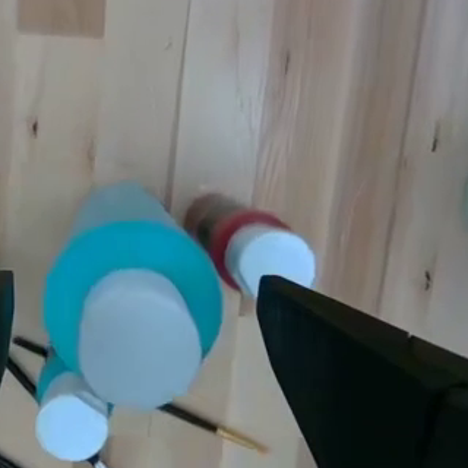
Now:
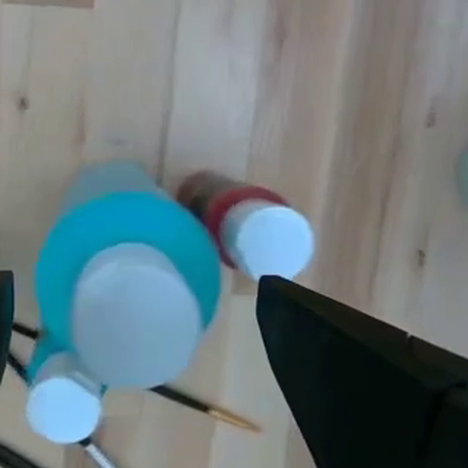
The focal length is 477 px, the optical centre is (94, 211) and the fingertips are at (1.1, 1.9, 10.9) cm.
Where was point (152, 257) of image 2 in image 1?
[156, 282]
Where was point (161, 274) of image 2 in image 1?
[165, 299]
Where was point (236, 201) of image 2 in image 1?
[241, 225]
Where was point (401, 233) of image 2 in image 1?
[406, 257]
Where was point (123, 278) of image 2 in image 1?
[128, 302]
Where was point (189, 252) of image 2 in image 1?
[192, 278]
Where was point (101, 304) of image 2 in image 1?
[106, 326]
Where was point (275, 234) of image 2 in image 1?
[278, 258]
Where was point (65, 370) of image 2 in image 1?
[72, 389]
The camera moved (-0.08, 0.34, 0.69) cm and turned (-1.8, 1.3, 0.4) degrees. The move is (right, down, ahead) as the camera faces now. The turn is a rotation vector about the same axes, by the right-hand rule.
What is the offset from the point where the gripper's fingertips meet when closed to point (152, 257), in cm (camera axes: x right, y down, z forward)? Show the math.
Match in image 1: (156, 282)
Lens distortion: small
With the camera's turn undone = (156, 282) rotated by (1.8, -1.3, -0.4) degrees = (145, 266)
Disparity in y = 266 - 257 = 9 px, too small to triangulate
Depth ~ 10.4 cm
Right of the camera = (x - centre x) * depth / focal length = (152 - 94) * 10.4 / 477 = 1.3 cm
Down from the camera = (y - centre y) * depth / focal length = (257 - 211) * 10.4 / 477 = 1.0 cm
Offset = (right, down, depth) - fingertips = (1.3, 1.0, 10.4) - (1.1, 1.9, 10.9) = (0.2, -0.9, -0.5) cm
Between the fingers? yes
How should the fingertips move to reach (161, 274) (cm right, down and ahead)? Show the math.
Match in image 1: (165, 299)
Lens distortion: small
With the camera's turn undone = (165, 299) rotated by (1.8, -1.3, -0.4) degrees = (154, 283)
Disparity in y = 283 - 274 = 9 px, too small to triangulate
Depth ~ 9.7 cm
Right of the camera = (x - centre x) * depth / focal length = (161 - 94) * 9.7 / 477 = 1.4 cm
Down from the camera = (y - centre y) * depth / focal length = (274 - 211) * 9.7 / 477 = 1.3 cm
Offset = (right, down, depth) - fingertips = (1.4, 1.3, 9.7) - (1.1, 1.9, 10.9) = (0.3, -0.6, -1.2) cm
Between the fingers? yes
